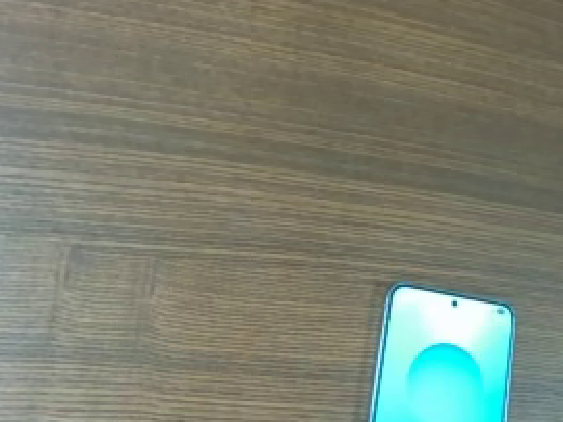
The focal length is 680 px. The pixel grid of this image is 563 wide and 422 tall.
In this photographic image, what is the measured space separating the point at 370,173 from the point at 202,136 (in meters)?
0.087

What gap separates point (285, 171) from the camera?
34.4 cm

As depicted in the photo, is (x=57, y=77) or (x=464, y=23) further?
(x=464, y=23)

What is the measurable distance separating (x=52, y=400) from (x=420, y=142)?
0.712 feet

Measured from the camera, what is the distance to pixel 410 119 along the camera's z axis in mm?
363

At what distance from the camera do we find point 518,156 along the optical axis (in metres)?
0.370

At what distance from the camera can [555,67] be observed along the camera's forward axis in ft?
1.274

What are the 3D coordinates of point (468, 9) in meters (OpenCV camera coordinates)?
(0.110, -0.118, 0.386)

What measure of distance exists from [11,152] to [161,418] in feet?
0.449

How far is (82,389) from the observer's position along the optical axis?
0.305m

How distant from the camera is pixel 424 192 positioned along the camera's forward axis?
0.354m

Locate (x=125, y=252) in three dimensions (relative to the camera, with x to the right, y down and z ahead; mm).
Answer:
(-69, 19, 321)

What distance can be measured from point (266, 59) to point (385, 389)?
0.583ft

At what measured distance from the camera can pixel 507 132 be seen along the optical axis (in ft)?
1.220

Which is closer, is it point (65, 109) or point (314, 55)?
point (65, 109)

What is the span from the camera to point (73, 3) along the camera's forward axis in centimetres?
34.6

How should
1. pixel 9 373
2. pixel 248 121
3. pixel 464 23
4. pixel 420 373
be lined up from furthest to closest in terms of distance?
pixel 464 23 → pixel 248 121 → pixel 420 373 → pixel 9 373

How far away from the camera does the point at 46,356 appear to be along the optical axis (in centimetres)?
30.6

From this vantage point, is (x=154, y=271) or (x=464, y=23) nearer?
(x=154, y=271)

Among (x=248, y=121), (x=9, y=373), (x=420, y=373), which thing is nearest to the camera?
(x=9, y=373)

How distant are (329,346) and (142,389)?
0.286 ft

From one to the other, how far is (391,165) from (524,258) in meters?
0.090

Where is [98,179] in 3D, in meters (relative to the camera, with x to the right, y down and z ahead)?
(-0.082, -0.014, 0.327)
